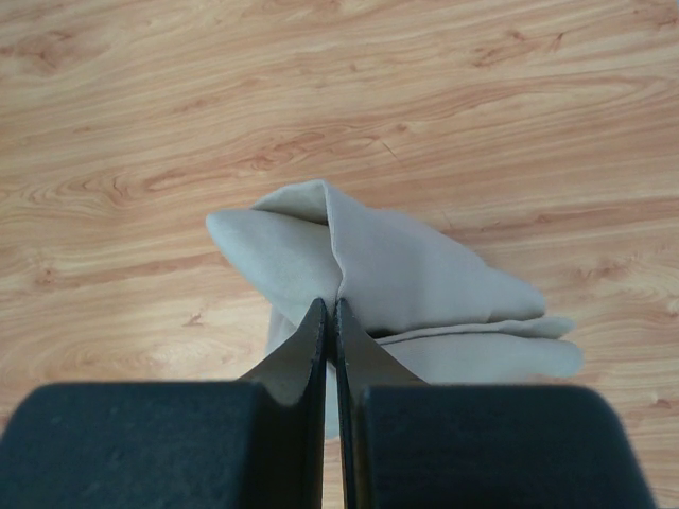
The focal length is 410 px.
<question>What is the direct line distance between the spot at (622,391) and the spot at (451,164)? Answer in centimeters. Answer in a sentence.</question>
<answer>The actual distance between the spot at (622,391) and the spot at (451,164) is close to 25.1 centimeters.</answer>
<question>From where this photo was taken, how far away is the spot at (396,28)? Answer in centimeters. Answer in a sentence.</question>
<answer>The distance between the lens and the spot at (396,28) is 41.7 centimeters.</answer>
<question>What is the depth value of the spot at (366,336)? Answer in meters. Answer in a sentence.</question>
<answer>The camera sees the spot at (366,336) at a depth of 0.106 meters.</answer>
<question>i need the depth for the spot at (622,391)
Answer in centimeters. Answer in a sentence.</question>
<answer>The spot at (622,391) appears at a camera distance of 35.2 centimeters.</answer>
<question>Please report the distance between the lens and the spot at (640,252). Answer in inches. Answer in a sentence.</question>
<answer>The estimated depth of the spot at (640,252) from the camera is 14.1 inches.</answer>
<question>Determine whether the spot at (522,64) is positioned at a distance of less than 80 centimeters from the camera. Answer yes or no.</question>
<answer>Yes</answer>
